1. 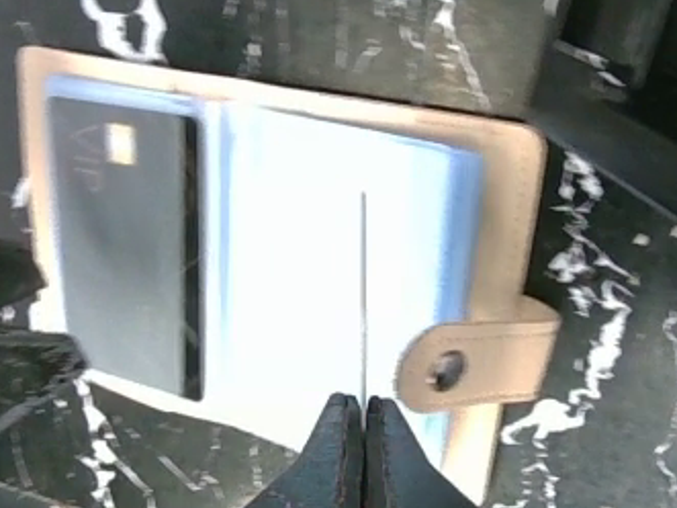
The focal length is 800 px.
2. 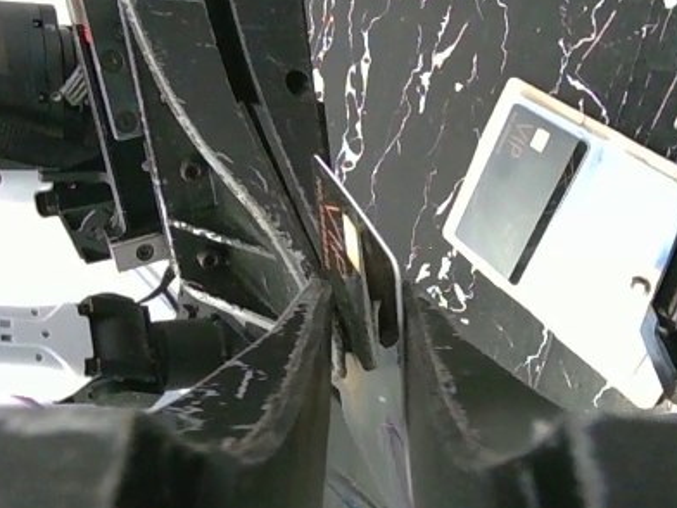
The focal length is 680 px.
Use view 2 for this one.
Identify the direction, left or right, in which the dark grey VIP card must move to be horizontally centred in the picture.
left
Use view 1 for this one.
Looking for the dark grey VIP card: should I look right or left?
left
